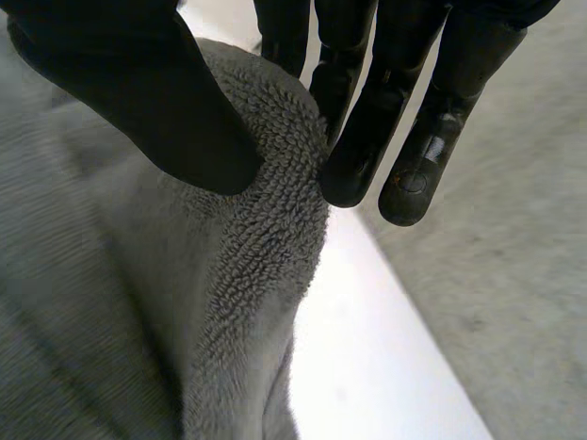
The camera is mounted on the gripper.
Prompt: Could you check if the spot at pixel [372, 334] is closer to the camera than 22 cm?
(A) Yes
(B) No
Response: (B) No

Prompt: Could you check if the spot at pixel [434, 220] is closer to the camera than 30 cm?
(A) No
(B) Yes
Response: (A) No

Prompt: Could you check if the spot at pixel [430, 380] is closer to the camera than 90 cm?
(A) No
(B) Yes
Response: (B) Yes

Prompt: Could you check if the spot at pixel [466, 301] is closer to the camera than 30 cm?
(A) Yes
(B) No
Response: (B) No

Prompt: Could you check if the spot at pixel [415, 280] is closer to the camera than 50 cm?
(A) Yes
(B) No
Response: (B) No

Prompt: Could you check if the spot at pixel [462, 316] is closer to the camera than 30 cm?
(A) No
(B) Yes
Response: (A) No

